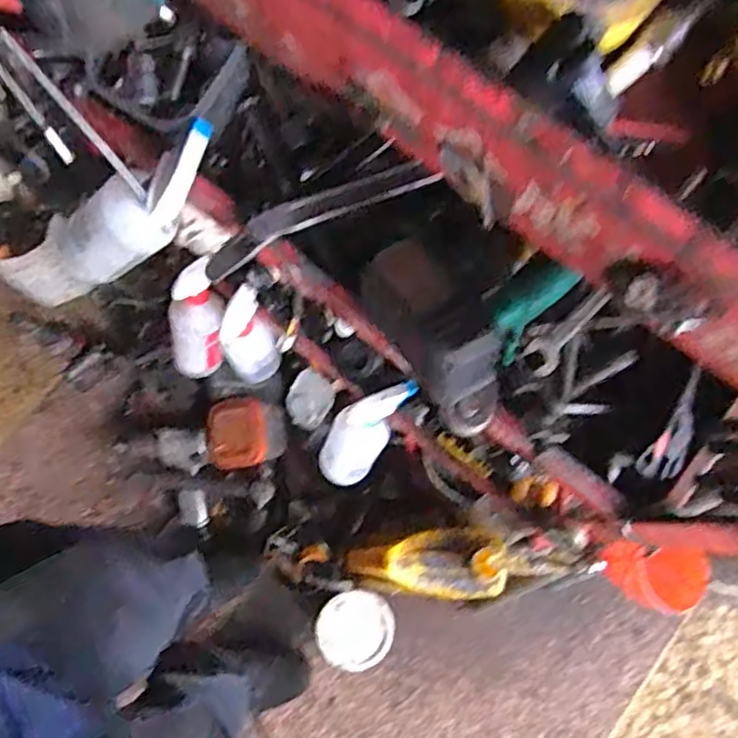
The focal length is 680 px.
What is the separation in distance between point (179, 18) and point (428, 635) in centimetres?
103.0

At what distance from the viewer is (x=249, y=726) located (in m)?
1.184

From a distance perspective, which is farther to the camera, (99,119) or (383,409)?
(383,409)

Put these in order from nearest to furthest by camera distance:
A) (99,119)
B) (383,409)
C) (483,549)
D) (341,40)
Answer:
(341,40), (99,119), (383,409), (483,549)

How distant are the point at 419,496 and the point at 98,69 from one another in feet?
3.063

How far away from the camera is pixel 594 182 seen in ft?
0.694

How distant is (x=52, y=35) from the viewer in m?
0.234

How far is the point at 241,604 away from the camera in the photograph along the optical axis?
1.219m

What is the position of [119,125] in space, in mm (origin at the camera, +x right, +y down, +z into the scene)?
(-213, -208, 584)

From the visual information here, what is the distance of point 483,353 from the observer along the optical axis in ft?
1.500

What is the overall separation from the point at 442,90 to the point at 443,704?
3.939ft

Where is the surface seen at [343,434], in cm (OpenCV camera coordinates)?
(-3.3, 8.6, 89.7)

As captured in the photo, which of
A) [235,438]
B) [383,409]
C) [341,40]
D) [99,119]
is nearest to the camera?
[341,40]

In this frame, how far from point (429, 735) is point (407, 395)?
27.66 inches

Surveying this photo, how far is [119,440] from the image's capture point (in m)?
1.268

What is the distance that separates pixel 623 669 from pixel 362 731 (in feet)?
1.555

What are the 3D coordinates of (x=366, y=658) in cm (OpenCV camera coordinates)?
(-0.4, 47.0, 111.3)

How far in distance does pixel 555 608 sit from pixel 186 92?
1.048m

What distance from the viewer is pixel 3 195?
48.21 inches

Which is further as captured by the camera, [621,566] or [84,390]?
[84,390]

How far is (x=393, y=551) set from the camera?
3.131 feet

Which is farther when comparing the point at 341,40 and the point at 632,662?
the point at 632,662

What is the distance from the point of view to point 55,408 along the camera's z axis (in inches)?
50.91
